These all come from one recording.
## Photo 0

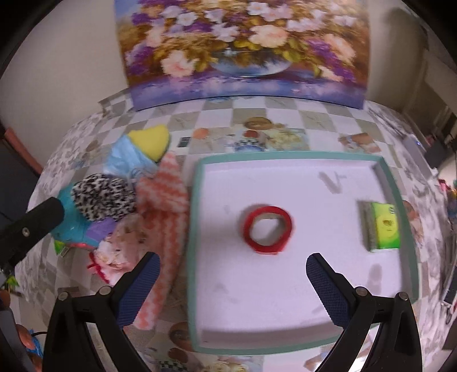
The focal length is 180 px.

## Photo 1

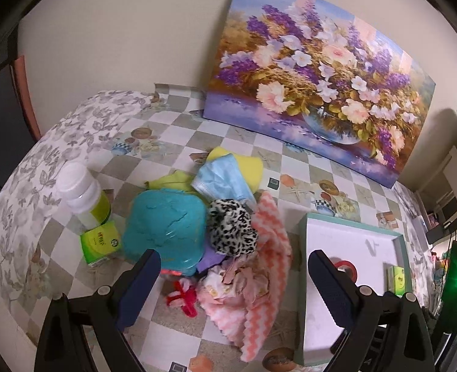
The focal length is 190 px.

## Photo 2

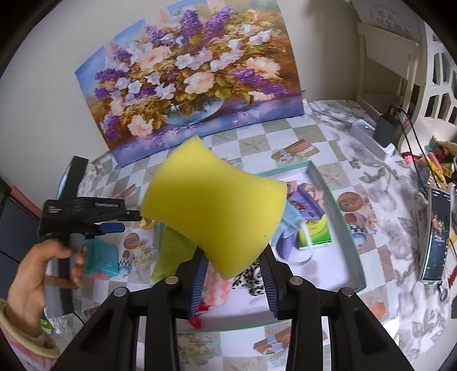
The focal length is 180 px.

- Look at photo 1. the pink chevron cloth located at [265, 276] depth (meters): 0.21
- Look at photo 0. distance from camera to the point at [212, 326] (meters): 0.16
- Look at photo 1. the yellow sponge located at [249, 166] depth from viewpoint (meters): 0.31
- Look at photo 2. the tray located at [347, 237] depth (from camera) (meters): 0.21
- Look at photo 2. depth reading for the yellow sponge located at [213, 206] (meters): 0.11
